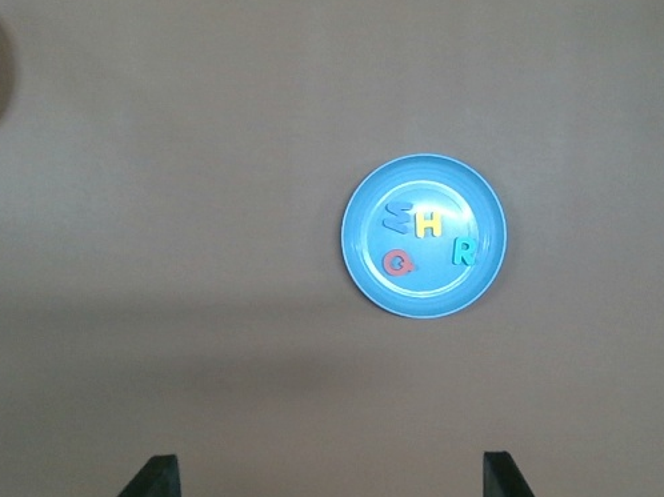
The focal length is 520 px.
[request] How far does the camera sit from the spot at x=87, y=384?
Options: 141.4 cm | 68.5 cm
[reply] 68.5 cm
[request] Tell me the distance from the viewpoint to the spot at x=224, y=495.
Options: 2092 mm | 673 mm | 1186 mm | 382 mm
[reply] 673 mm
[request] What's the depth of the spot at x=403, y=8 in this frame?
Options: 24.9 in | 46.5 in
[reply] 24.9 in
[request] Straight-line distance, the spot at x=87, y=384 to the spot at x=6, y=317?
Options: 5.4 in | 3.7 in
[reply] 5.4 in
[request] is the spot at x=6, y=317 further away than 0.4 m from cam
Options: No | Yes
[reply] Yes
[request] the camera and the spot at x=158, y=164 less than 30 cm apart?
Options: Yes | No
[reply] No
